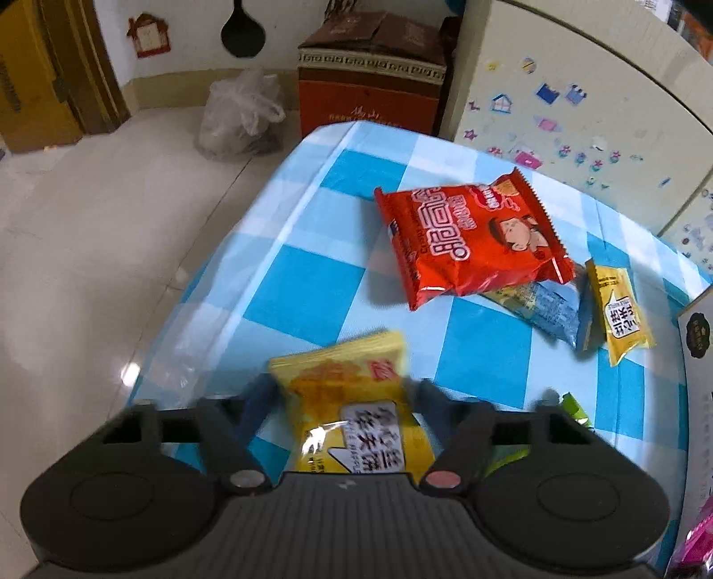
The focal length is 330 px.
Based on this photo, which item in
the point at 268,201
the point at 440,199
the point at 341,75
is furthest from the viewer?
the point at 341,75

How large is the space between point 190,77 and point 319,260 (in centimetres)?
89.5

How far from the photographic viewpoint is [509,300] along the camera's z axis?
0.575 ft

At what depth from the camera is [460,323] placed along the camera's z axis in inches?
6.96

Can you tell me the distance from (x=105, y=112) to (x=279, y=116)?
0.668m

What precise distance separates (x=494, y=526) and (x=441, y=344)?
130mm

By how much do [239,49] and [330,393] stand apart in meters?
0.867

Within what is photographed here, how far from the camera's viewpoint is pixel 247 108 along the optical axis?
50.7 centimetres

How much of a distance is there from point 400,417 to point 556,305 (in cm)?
11.6

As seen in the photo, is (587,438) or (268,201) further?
(268,201)

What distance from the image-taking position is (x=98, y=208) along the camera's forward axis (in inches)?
23.11

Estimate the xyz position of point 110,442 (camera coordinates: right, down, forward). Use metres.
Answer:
(-0.063, 0.037, 0.067)

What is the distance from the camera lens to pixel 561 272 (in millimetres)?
150

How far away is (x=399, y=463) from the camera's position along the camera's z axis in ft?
0.397

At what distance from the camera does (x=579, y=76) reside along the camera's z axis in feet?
0.520

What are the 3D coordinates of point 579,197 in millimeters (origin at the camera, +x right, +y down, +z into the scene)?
(215, -100, 239)

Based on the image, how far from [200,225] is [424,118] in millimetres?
422

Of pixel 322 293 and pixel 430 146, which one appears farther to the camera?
pixel 430 146

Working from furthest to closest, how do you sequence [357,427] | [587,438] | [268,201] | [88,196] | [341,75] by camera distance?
[88,196], [341,75], [268,201], [357,427], [587,438]

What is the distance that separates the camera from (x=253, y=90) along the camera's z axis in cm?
50.1

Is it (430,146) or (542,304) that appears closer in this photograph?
(542,304)

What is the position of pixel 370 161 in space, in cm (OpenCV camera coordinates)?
(1.8, -11.2, 24.0)

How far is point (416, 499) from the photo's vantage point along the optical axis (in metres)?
0.055
